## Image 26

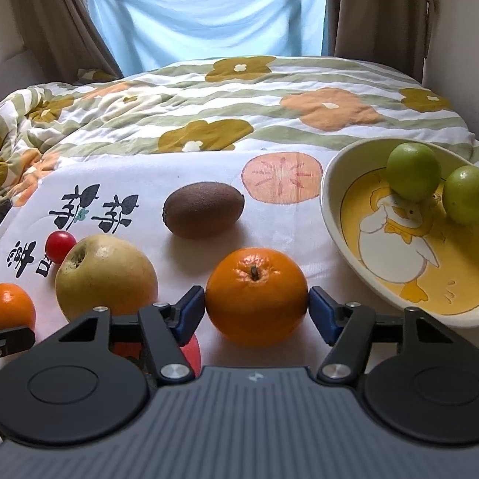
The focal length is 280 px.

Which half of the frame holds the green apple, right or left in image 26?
right
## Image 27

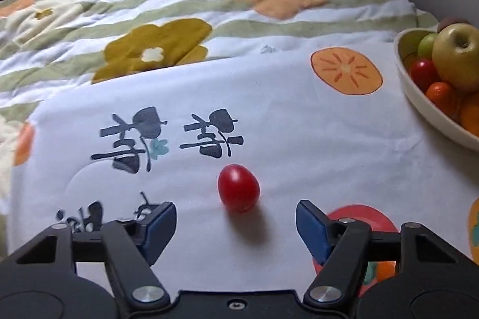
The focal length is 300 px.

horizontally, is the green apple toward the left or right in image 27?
right
